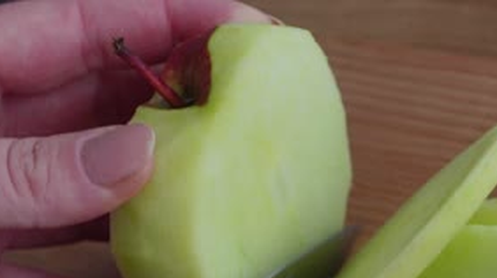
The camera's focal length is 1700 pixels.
> What's the overall length of the apple stem?
[A] 5 centimetres [B] 2 centimetres [C] 22 centimetres [D] 10 centimetres
[B]
> I want to know how far the green apple at (235,169) is from the camera.
[A] 8 centimetres [B] 17 centimetres [C] 37 centimetres
[C]
